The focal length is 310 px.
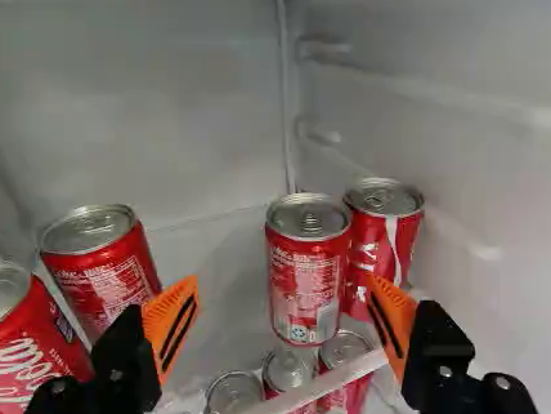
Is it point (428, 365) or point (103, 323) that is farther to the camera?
point (103, 323)

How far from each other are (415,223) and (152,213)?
30.4 cm

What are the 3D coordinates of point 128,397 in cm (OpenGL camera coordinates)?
(-5.2, -6.7, -10.4)

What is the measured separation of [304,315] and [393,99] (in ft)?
0.583

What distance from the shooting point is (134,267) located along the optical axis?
19.2cm

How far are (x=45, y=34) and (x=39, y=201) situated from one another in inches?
6.23

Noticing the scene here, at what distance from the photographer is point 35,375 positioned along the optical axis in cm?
14.3

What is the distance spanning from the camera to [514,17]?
0.157m

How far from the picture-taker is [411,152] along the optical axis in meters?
0.238

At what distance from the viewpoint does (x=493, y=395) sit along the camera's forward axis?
0.102m

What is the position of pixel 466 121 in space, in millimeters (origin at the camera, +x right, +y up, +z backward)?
(120, 53, -192)

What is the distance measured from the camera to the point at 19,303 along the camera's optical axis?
0.459ft

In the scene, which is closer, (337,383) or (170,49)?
(337,383)

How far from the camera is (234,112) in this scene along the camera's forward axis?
374mm

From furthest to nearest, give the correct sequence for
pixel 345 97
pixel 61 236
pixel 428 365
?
1. pixel 345 97
2. pixel 61 236
3. pixel 428 365

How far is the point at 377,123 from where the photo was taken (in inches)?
10.47

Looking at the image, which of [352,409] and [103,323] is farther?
[352,409]

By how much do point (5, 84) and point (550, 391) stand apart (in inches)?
18.75

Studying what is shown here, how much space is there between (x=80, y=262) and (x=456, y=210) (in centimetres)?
24.1

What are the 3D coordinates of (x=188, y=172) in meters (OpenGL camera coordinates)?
(-0.105, 0.041, -0.380)

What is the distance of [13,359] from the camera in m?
0.134

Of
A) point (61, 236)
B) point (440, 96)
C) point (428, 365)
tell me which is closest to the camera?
point (428, 365)

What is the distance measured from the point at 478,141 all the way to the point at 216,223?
311 millimetres
